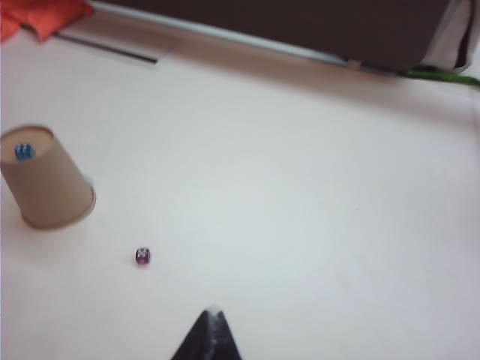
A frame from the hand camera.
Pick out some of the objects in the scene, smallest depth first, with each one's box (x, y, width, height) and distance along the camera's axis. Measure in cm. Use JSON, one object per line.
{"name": "purple dice", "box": [136, 248, 15, 17], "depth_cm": 33.4}
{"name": "brown paper cup", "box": [0, 126, 96, 103], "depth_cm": 33.6}
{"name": "green cable", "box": [398, 69, 82, 21], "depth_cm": 59.7}

